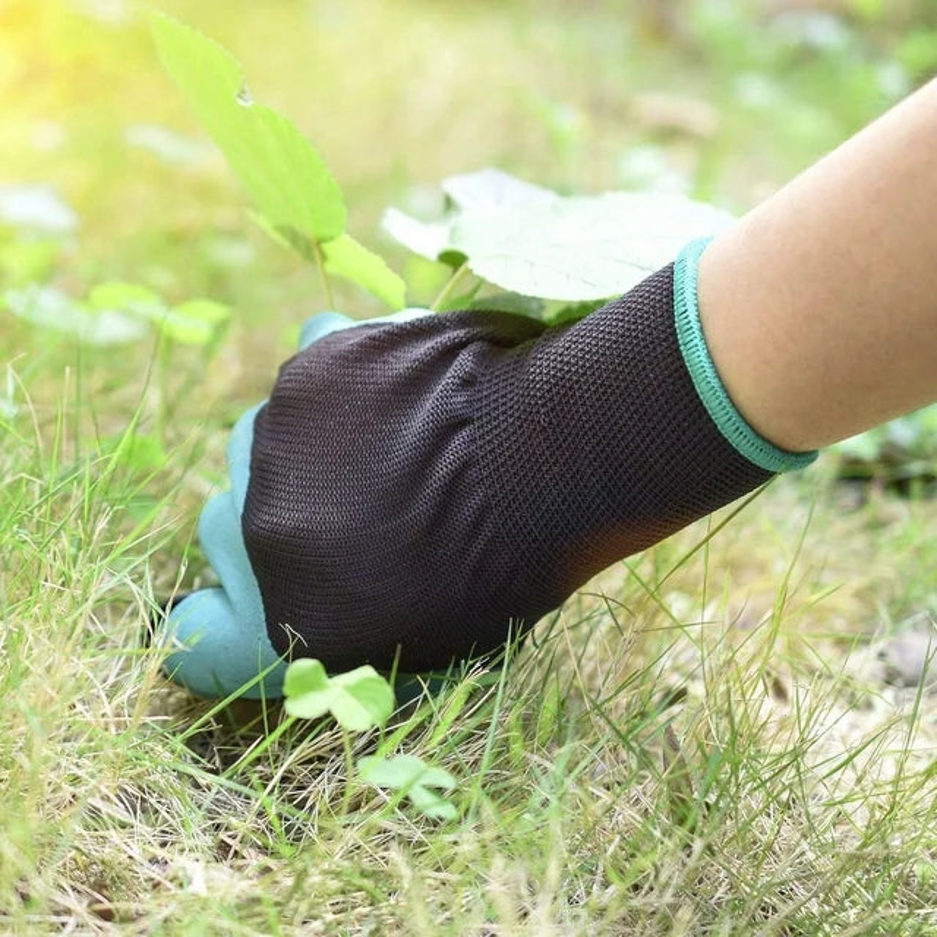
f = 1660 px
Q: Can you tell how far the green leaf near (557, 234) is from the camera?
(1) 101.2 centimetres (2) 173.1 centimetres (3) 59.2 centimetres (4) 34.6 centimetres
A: 3
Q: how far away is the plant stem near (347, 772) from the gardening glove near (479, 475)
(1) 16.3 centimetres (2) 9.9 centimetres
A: 2
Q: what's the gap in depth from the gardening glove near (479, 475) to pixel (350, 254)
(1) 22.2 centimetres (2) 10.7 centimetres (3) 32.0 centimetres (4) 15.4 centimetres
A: 2
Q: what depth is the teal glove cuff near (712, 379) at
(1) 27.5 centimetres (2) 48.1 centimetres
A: 2
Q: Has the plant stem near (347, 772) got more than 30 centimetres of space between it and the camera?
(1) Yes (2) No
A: 1
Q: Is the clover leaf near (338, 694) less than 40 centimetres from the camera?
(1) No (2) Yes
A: 1
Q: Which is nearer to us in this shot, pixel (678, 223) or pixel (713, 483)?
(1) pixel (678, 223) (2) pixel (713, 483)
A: 2
